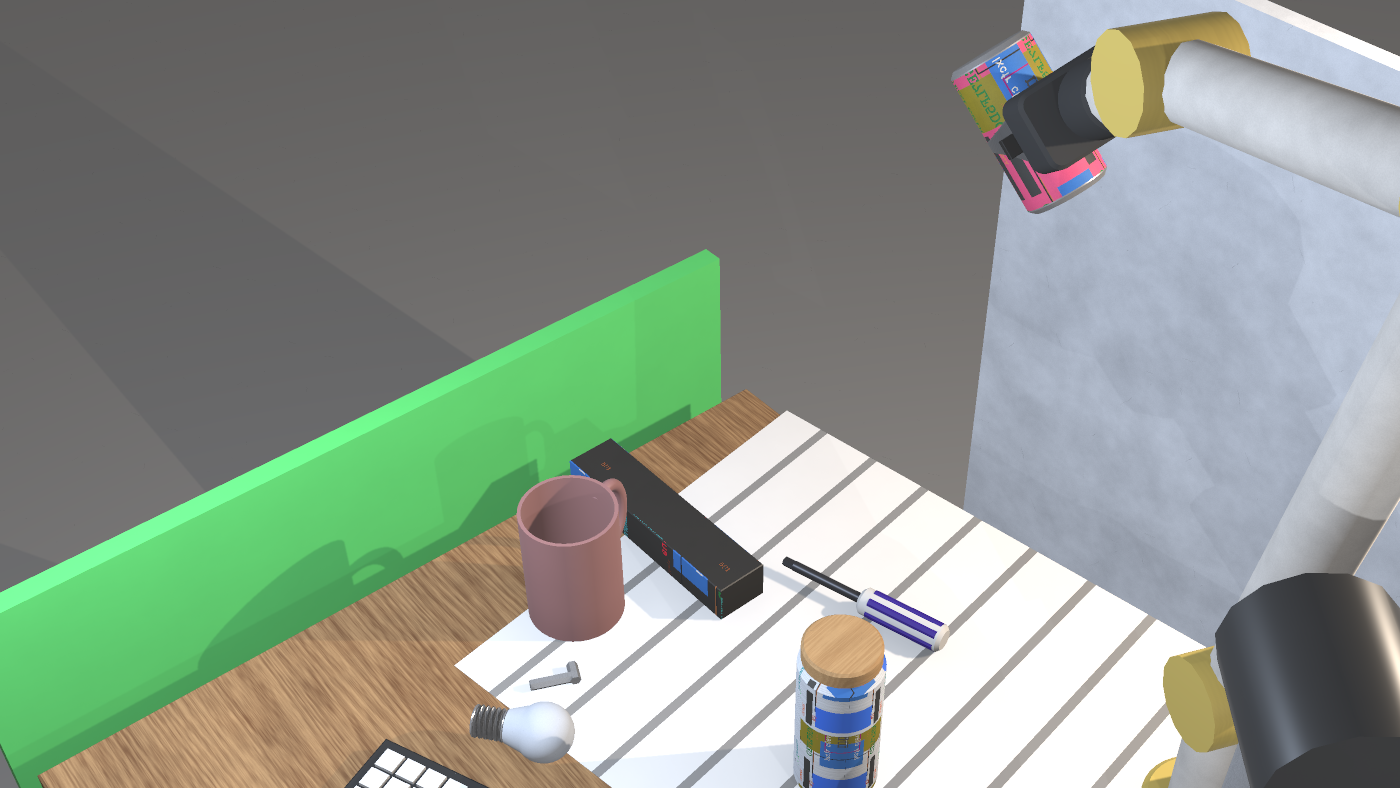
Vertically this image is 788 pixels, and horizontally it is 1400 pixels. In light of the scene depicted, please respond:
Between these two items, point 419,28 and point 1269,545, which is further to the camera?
point 419,28

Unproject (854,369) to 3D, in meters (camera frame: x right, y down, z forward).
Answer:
(0.255, -0.040, 2.735)

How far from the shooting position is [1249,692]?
75.1 cm

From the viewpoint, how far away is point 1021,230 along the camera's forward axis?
1709 mm

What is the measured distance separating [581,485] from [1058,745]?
0.42 meters

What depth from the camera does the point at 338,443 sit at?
1.35 m

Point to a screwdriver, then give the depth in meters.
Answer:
[884, 610], 1.330 meters

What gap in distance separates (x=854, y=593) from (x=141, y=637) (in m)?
0.57

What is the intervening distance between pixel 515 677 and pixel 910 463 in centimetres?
133.9

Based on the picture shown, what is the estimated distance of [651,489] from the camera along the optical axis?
1.42 meters

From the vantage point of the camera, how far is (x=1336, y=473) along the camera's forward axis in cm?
88.9

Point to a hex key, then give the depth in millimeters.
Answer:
[558, 678], 1301 millimeters

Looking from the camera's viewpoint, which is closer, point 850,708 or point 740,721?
point 850,708

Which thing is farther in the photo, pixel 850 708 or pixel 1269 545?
pixel 850 708

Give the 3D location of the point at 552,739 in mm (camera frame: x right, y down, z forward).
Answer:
(-109, 254, 1221)

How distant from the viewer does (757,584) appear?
136.3 centimetres

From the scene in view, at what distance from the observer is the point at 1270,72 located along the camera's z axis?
889 mm

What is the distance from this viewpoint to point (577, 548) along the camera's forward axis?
127.2 centimetres

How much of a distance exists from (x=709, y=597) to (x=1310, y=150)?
66.1cm
